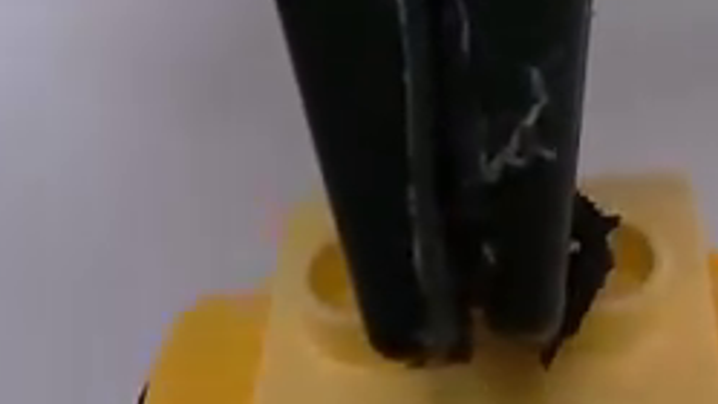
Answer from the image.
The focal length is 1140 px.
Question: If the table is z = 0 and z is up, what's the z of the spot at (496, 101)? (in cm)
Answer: It's 6.6 cm up.

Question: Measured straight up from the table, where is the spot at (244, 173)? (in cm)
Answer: Its height is 0.0 cm.

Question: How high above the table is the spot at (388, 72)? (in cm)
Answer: Its height is 6.7 cm.

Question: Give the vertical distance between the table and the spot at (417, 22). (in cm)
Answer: It's 6.9 cm up.

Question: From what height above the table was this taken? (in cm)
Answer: It's 10.5 cm up.

